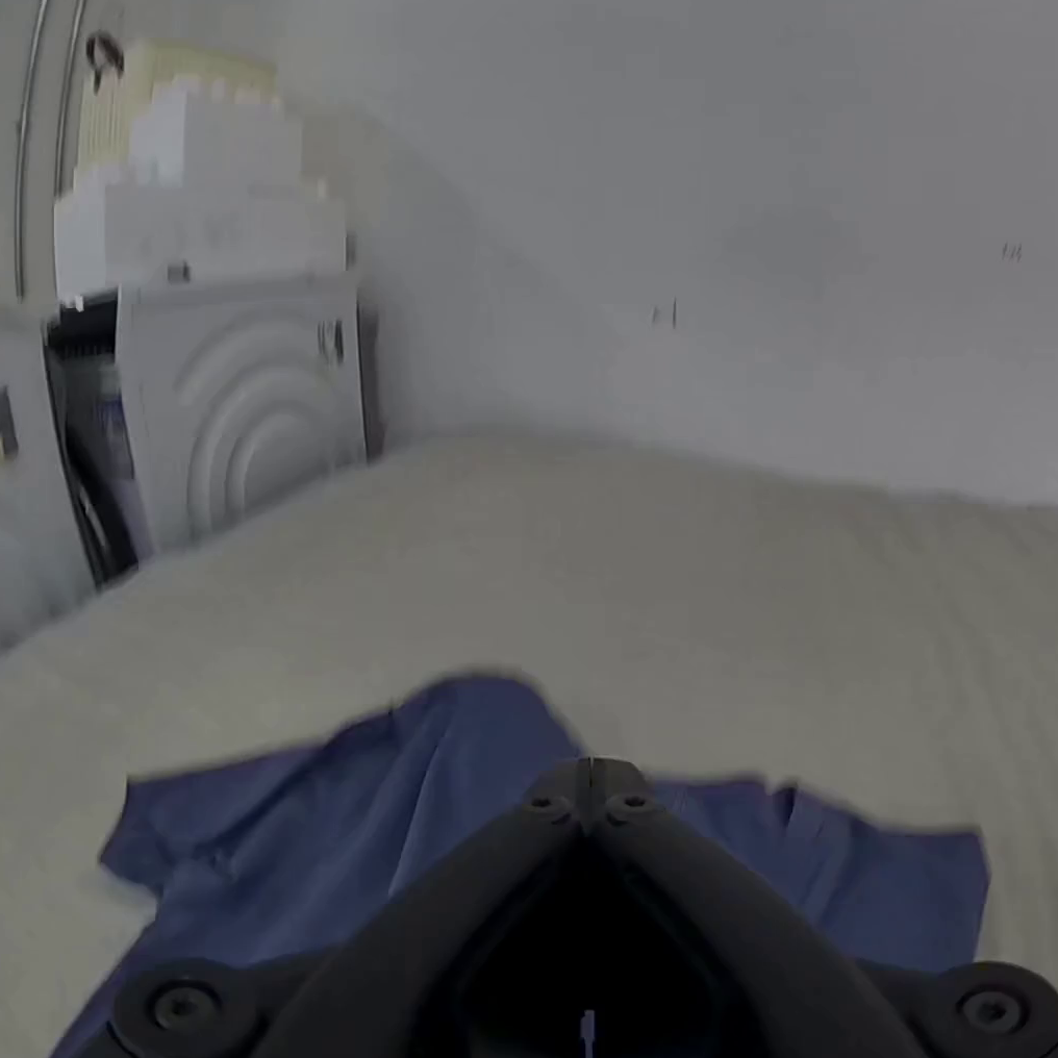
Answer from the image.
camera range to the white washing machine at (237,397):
79.2 cm
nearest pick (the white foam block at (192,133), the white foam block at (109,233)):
the white foam block at (109,233)
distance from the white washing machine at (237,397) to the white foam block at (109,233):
32.3 cm
